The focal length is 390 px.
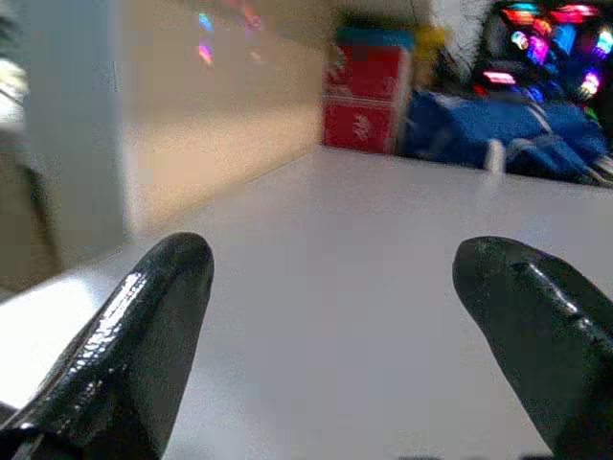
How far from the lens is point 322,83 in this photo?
2.599 ft

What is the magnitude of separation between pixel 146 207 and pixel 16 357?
0.173 metres

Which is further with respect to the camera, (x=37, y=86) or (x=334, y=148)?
(x=334, y=148)

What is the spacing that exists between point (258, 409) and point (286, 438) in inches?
0.70

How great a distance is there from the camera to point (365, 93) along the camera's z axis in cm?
79.1

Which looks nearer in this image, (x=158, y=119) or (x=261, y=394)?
(x=261, y=394)

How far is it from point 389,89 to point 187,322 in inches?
30.90

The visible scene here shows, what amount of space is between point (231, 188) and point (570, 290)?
1.299 ft

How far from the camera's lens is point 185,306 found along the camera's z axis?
3.13 inches

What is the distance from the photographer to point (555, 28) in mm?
1091

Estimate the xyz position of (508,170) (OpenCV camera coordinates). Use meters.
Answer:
(0.379, -0.106, 0.719)

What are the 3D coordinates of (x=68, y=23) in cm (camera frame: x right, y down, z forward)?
(-15.4, -13.2, 24.9)

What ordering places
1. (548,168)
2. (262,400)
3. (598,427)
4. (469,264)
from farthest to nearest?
(548,168) → (262,400) → (469,264) → (598,427)

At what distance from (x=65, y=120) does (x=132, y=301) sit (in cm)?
27.2

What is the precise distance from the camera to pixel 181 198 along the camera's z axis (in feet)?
1.220

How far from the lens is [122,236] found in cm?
30.5

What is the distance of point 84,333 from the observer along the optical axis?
0.201ft

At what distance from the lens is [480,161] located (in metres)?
0.720

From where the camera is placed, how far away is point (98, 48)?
251mm

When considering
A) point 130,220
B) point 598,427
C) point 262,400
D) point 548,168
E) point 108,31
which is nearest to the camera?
point 598,427

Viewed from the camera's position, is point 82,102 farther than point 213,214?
No

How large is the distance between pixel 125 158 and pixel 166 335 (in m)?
0.255

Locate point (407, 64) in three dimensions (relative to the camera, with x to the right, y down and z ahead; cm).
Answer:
(20.5, -32.6, 77.4)
